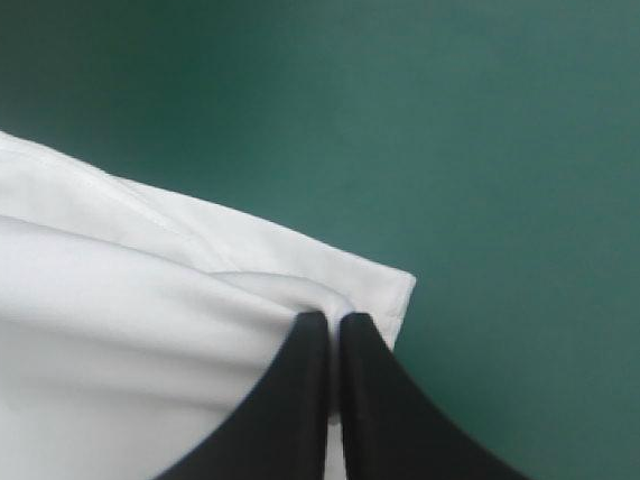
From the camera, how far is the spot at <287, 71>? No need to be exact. That's 0.22 metres.
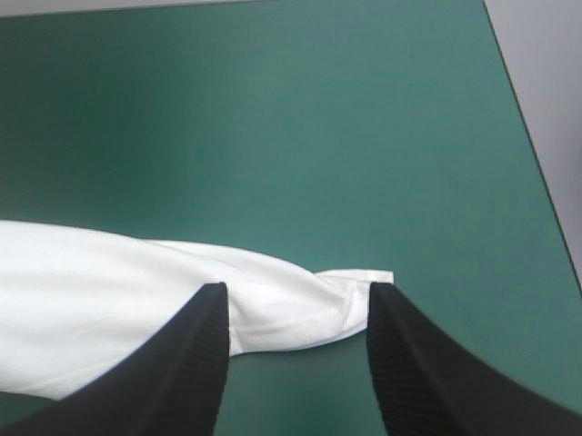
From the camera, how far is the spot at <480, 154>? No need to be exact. That's 0.41 metres.
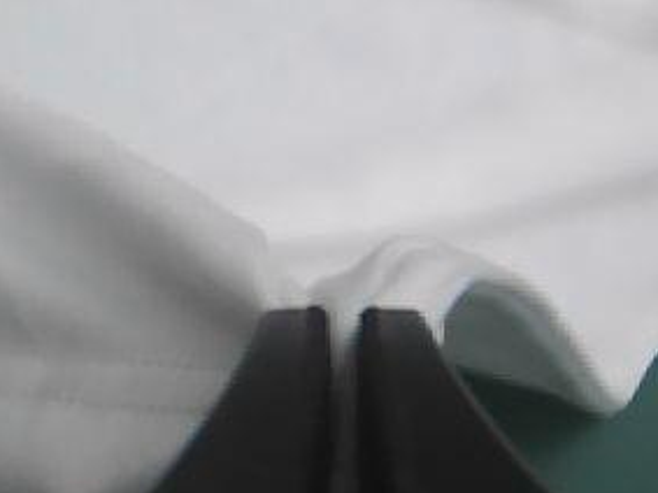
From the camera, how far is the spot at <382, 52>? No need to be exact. That's 0.31 metres.
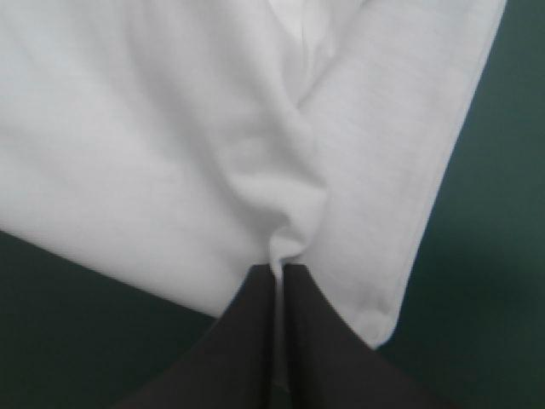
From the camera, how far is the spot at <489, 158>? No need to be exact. That's 0.12 metres.
